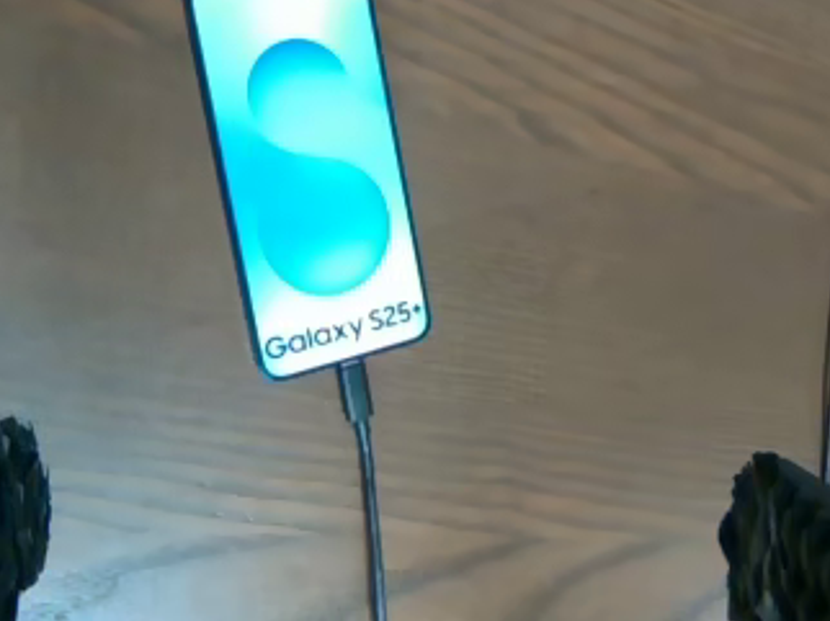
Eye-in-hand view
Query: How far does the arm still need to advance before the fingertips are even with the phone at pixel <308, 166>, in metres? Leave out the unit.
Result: 0.232
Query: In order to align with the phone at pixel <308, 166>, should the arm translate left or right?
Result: left
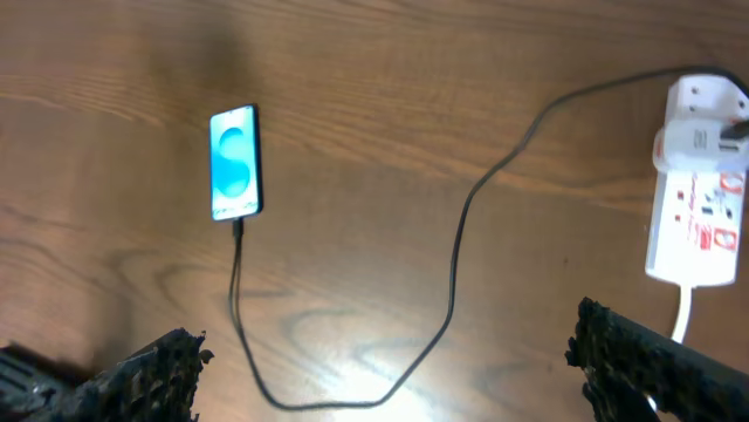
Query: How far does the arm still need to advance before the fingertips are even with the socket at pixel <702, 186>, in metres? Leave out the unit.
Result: 0.263
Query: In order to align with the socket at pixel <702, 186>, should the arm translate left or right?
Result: right
